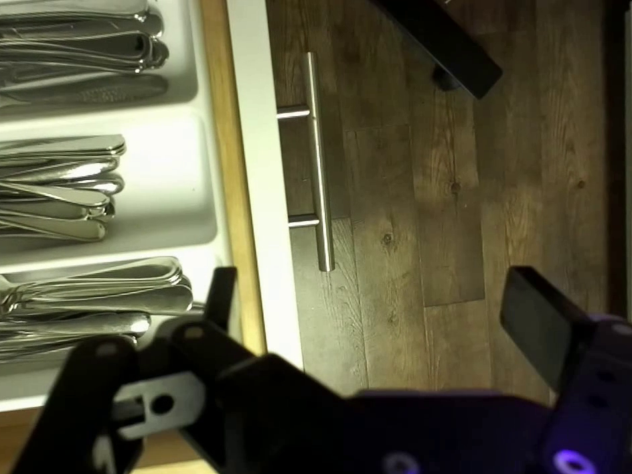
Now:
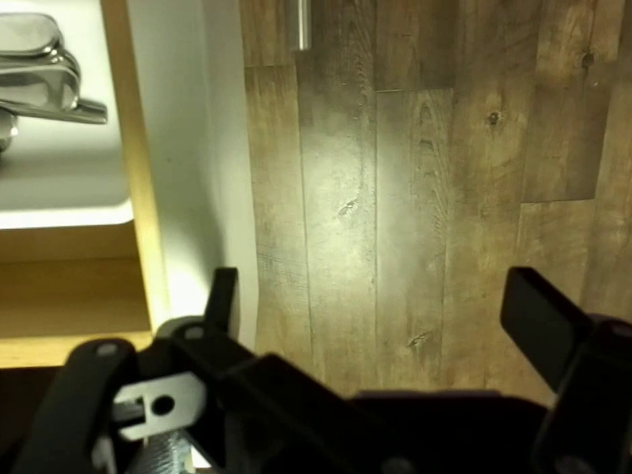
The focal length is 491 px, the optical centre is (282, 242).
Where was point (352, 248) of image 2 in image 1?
hidden
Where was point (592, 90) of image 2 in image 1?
[464, 210]
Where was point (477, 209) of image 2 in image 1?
[387, 316]
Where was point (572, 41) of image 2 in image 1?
[440, 174]
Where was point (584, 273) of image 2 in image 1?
[490, 364]
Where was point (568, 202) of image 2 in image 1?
[463, 303]
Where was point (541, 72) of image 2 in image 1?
[420, 199]
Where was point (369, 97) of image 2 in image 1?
hidden
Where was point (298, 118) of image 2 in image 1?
hidden
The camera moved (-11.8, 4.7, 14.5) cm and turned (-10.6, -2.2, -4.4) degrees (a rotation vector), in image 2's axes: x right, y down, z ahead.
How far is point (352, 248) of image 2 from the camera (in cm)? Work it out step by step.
Same point in image 1: hidden, so can't triangulate
Depth by eye ~ 104.4 cm
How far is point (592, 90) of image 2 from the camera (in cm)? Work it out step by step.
Same point in image 1: (464, 210)
Lens distortion: small
Corrected for the turn = (464, 210) rotated by (10.6, 2.2, 4.4) degrees = (497, 131)
Shift in x = 497 - 592 = -95 px
Pixels from centre = 497 - 282 = 215 px
Depth = (focal length * move right - pixels from centre * move ahead) / shift = (491 * (-11.8) - 215 * 14.5) / (-95) = (-5793.8 - 3117.5) / (-95) = -8911.3 / (-95) = 93.8 cm
